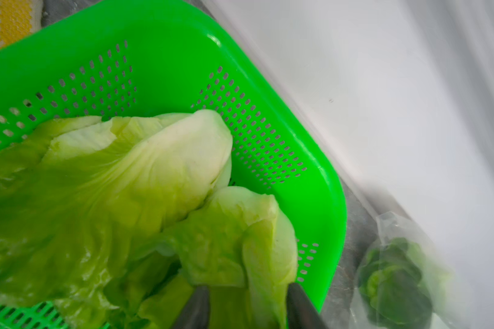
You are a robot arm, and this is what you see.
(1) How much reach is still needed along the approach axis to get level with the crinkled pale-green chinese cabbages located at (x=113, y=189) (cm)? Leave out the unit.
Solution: 4.1
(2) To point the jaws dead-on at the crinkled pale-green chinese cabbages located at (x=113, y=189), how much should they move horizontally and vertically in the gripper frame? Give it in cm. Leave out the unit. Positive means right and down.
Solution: [-7.5, -3.0]
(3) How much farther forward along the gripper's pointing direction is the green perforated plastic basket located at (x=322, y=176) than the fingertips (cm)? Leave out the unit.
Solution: 13.1
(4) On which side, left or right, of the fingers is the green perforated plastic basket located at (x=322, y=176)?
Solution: right
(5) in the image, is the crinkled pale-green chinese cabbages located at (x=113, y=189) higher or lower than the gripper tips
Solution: higher
